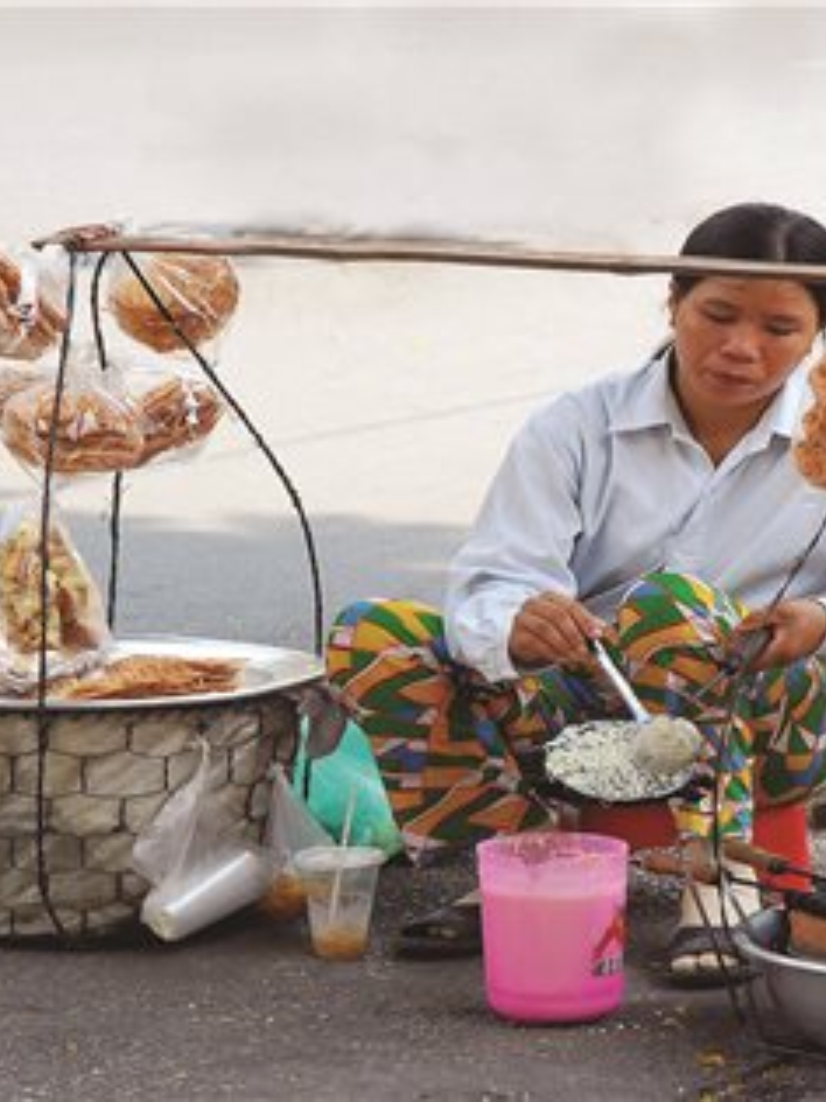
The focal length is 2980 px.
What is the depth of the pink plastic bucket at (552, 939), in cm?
376.6
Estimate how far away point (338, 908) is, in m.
4.105
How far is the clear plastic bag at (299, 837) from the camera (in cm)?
427.0
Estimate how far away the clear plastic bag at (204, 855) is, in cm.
412.1
